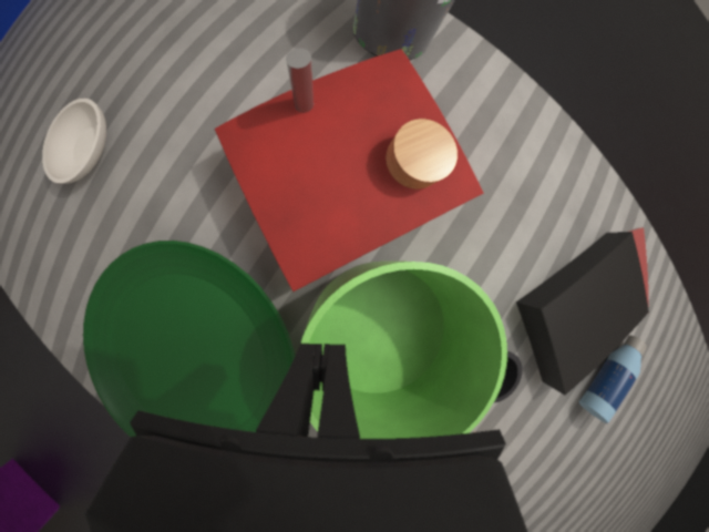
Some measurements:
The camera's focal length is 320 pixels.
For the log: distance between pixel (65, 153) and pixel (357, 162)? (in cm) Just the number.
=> 29.2
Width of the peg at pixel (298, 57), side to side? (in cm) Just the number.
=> 1.3
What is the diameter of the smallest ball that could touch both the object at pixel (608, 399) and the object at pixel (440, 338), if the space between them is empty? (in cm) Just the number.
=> 19.2
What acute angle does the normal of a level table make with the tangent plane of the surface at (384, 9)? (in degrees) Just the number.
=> 0
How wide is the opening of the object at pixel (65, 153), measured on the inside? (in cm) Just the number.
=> 7.4
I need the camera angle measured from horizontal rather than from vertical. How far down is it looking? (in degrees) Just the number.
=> 84
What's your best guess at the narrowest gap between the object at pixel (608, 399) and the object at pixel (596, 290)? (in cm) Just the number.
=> 2.4
